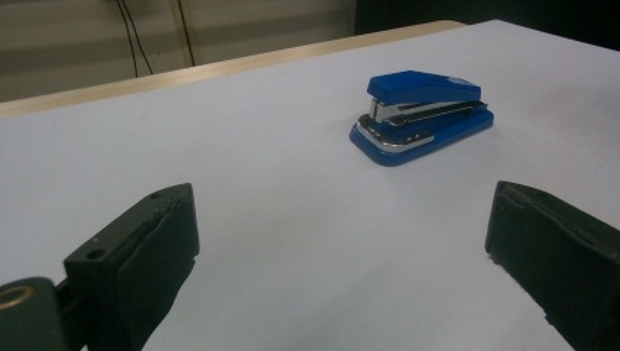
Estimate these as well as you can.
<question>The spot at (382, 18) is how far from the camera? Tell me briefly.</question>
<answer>About 1368 millimeters from the camera.</answer>
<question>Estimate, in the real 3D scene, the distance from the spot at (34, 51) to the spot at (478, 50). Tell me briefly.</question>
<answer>approx 1320 millimeters</answer>
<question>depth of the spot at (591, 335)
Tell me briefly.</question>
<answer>63 millimeters, roughly.</answer>
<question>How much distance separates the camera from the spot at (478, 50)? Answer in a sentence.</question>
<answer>It's 441 millimeters away.</answer>
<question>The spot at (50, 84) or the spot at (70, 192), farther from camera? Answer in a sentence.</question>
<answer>The spot at (50, 84) is further away.</answer>
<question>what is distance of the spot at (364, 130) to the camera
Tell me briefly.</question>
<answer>About 257 millimeters from the camera.</answer>
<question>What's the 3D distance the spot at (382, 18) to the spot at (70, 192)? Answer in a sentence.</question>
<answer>I'd say 1422 millimeters.</answer>
